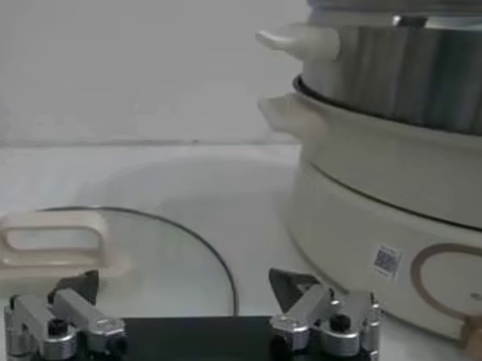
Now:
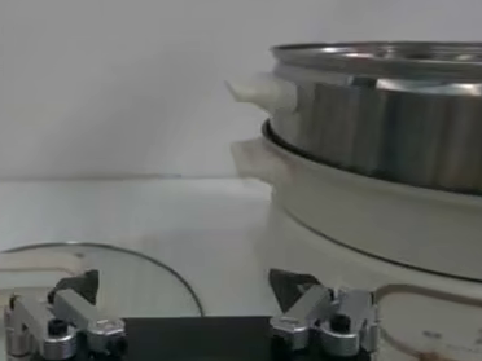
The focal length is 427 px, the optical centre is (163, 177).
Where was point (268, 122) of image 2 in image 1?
[300, 77]
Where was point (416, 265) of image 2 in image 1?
[465, 223]
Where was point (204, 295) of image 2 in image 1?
[231, 259]
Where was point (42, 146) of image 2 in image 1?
[56, 110]
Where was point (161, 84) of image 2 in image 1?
[179, 44]
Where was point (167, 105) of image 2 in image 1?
[185, 66]
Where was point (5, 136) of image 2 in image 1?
[18, 99]
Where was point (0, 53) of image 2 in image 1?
[11, 12]
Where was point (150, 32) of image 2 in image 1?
out of view
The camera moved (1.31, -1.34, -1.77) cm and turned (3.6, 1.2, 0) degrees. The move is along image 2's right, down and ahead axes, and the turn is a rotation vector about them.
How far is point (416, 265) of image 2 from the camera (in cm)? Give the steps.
Match in image 1: (465, 223)
Lens distortion: small
Corrected for the turn = (465, 223) rotated by (-3.6, -1.2, 0) degrees = (454, 249)
Shift in x = 454 − 416 = 38 px
Pixels from centre = 454 − 163 = 291 px
Depth = (focal length × move right − pixels from centre × move ahead) ÷ shift = (427 × 1.31 − 291 × (-1.77)) ÷ 38 = (559.37 − (-515.07)) ÷ 38 = 1074.44 ÷ 38 = 28.3 cm
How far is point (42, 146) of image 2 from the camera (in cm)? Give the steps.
Match in image 1: (56, 110)
Lens distortion: small
Corrected for the turn = (56, 110) rotated by (-3.6, -1.2, 0) degrees = (47, 137)
Shift in y = 137 − 146 = -9 px, too small to triangulate
Estimated depth ≈ 67.4 cm
